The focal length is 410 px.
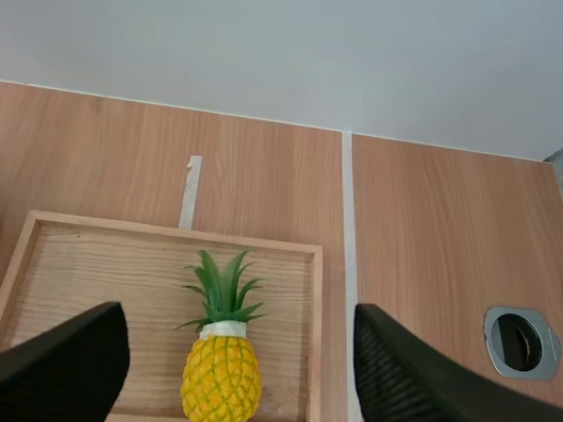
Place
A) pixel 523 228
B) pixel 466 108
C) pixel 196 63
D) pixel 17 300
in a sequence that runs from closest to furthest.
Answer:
pixel 17 300 → pixel 196 63 → pixel 466 108 → pixel 523 228

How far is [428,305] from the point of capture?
403 mm

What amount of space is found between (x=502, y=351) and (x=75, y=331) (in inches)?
16.45

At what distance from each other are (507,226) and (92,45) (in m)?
0.465

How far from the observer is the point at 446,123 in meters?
0.448

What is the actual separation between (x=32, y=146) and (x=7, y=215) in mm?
74

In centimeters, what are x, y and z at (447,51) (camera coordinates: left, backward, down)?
(-14.3, -34.9, -13.7)

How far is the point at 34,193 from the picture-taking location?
15.14 inches

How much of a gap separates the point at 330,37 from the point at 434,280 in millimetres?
255

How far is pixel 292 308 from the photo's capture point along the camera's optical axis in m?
0.371

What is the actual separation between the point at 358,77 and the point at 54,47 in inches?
11.10

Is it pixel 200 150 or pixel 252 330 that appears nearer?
pixel 252 330

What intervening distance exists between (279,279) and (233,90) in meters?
0.195

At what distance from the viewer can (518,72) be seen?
1.205 ft

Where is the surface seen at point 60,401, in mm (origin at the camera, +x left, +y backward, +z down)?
(44, -83, 38)

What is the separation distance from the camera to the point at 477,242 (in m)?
0.442

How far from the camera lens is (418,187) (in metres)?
0.459

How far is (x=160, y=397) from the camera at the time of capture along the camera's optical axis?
32.5 centimetres

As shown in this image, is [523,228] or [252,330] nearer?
[252,330]

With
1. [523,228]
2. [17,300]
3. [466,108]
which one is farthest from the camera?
[523,228]

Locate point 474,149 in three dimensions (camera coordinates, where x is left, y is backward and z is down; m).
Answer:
(-0.232, -0.490, -0.074)

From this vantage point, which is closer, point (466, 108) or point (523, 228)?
point (466, 108)

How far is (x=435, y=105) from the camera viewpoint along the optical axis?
1.375 feet
